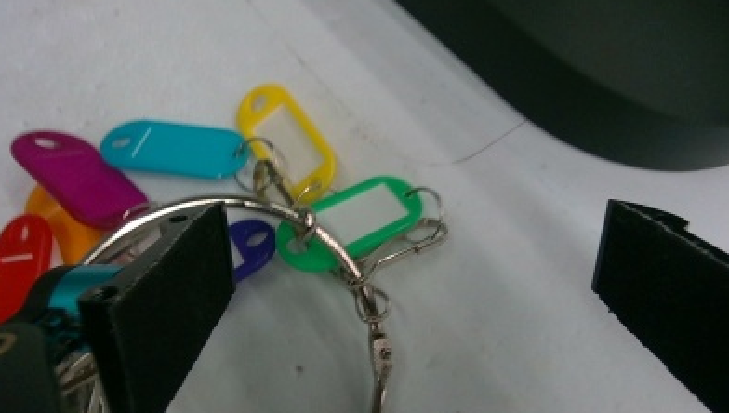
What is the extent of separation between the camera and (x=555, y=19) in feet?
0.561

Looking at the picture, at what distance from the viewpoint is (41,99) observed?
144 mm

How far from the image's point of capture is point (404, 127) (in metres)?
0.148

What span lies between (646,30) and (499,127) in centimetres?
8.8

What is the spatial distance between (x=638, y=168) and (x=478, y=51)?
7.3 centimetres

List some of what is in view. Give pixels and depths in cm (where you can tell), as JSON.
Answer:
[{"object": "metal ring", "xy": [253, 213]}, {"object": "green tag", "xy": [361, 216], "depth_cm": 12.5}]

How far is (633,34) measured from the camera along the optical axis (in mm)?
170

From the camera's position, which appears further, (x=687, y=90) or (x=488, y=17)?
(x=687, y=90)

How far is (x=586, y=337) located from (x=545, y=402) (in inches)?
0.94

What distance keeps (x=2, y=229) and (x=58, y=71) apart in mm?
62

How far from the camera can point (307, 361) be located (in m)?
0.116

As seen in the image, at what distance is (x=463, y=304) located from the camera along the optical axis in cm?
12.5

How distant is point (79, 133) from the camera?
14.0cm

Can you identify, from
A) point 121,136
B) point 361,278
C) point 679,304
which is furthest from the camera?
point 121,136

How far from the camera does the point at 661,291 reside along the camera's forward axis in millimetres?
76

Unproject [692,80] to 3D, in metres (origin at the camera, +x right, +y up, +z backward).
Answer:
(0.134, 0.051, -0.162)

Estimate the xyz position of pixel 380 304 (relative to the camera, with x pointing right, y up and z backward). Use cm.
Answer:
(0.5, -3.0, -12.3)

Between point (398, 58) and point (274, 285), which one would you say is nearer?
point (274, 285)
